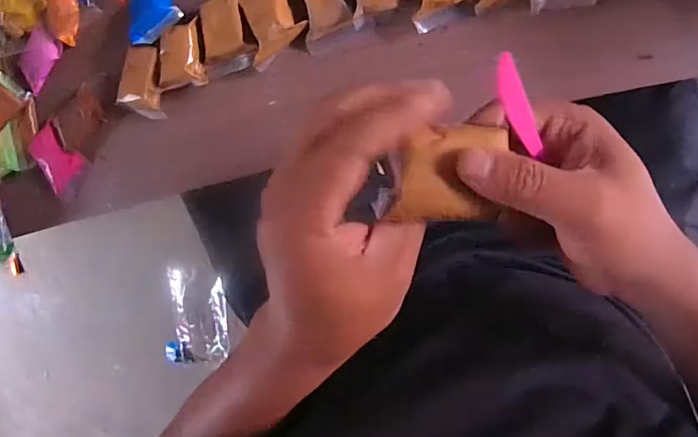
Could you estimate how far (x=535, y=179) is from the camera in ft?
0.683

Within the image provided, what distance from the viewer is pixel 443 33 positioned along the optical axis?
1.177 ft

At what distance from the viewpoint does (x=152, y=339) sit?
1275 millimetres

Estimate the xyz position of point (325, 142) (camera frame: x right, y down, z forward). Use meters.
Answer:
(-0.010, -0.032, 0.215)

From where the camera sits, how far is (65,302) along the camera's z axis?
4.392 ft

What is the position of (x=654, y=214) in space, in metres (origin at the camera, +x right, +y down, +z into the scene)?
(0.147, -0.001, 0.216)

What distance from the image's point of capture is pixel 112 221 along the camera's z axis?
1.228 meters

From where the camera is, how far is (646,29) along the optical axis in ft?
1.062

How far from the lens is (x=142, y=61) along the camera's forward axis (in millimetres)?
404

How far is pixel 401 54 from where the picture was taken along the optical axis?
1.212 feet

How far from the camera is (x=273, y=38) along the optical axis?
0.365 meters

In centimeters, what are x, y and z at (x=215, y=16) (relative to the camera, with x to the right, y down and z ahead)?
(-10.6, -15.9, 37.7)

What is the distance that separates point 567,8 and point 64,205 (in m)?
0.498
